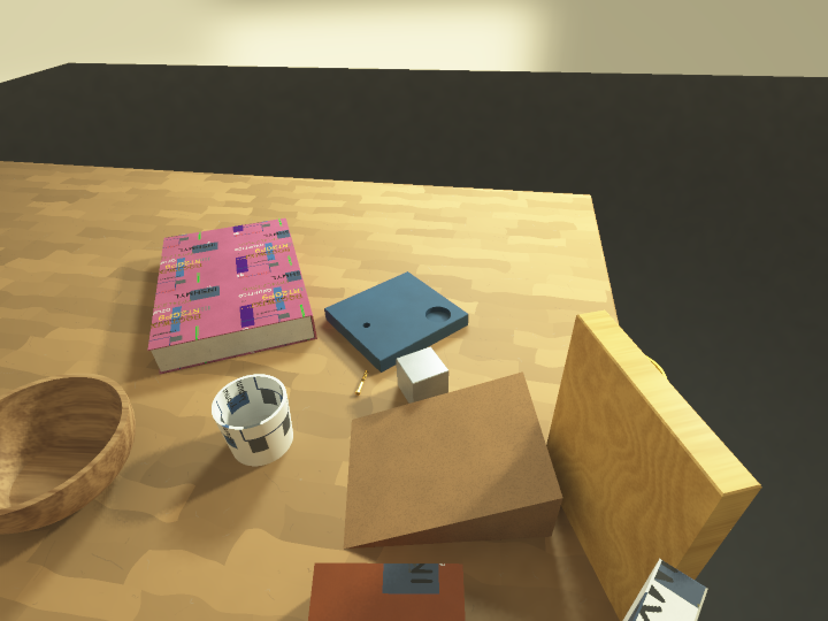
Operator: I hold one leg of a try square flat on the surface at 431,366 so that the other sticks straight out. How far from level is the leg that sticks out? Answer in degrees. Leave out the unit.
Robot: 90
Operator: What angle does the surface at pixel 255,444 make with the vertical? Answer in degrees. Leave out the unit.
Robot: 4
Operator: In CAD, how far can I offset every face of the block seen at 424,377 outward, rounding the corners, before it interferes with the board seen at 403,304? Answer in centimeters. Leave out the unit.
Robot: 2.1
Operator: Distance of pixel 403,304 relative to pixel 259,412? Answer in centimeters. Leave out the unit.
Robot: 17.2
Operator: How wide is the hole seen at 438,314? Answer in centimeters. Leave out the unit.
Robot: 2.5
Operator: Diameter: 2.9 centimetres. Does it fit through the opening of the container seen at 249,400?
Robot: yes
